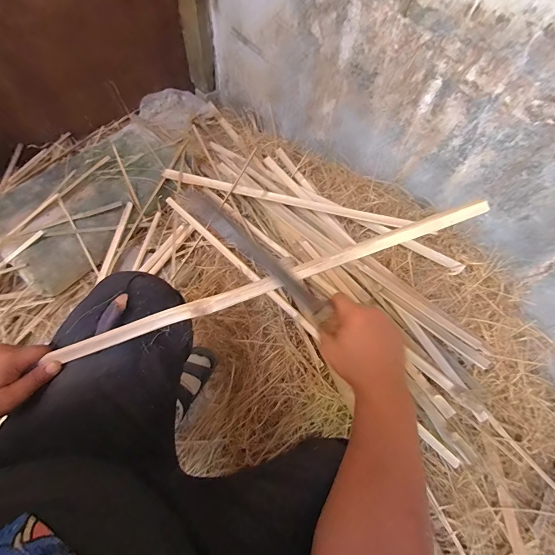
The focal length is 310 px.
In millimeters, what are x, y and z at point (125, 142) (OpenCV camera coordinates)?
(-500, -447, 1026)

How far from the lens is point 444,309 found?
2.441 ft

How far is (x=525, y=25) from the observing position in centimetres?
47.9

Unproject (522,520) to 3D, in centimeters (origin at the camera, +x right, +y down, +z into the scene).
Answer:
(52.2, 51.7, 66.3)

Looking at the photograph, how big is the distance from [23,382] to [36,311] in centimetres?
55.2

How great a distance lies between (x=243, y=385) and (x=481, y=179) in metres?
0.69

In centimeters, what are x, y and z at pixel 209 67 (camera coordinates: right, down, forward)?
(-25.8, -79.6, 117.6)

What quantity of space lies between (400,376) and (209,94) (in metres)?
1.32

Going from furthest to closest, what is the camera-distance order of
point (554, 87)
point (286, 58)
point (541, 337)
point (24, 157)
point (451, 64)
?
point (24, 157)
point (286, 58)
point (541, 337)
point (451, 64)
point (554, 87)

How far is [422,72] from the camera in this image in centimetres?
63.2

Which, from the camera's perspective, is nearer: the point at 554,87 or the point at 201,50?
the point at 554,87

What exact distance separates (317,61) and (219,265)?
1.955 feet

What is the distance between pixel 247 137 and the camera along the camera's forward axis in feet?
3.70

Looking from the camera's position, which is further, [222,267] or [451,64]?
[222,267]

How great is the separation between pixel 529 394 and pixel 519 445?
0.12 meters

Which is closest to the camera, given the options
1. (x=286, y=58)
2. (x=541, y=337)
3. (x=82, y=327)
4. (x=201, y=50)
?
(x=82, y=327)

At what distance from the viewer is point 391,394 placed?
31.2 centimetres

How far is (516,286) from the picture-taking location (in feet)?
2.39

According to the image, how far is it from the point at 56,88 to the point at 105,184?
1.710 feet

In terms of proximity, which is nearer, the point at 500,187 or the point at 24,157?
the point at 500,187

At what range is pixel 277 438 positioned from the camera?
69.7cm

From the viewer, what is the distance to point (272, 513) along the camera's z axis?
1.296 ft

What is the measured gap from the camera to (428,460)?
0.70 m
